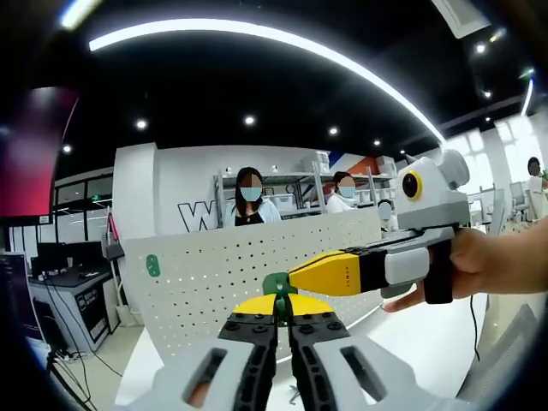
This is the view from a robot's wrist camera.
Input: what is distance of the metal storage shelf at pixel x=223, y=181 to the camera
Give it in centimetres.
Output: around 234.9 cm
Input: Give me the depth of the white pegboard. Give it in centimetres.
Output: around 30.1 cm
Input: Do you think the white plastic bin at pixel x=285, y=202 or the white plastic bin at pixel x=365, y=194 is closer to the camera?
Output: the white plastic bin at pixel x=285, y=202
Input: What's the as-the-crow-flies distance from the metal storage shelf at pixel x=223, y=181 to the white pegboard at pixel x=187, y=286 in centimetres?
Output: around 219.0 cm
